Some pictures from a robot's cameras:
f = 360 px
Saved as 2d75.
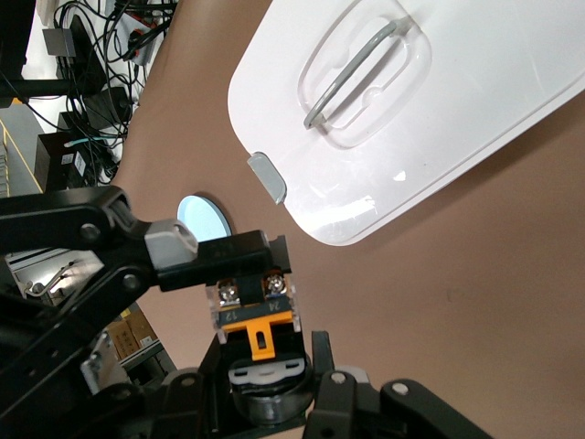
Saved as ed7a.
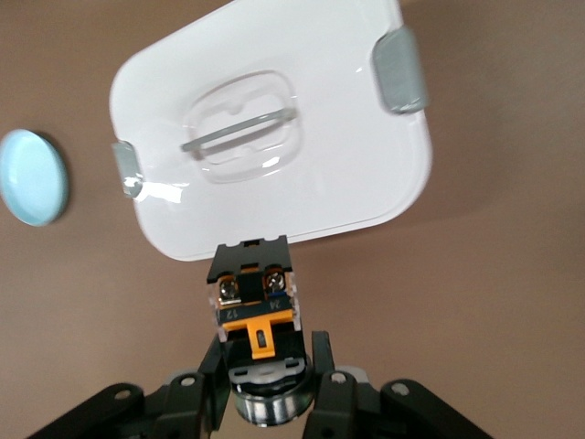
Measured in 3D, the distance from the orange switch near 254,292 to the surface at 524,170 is 401 millimeters.
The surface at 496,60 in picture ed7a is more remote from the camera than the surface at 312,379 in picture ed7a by 265 millimeters.
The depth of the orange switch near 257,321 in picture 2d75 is 121 millimeters.
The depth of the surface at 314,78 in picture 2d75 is 345 millimeters.
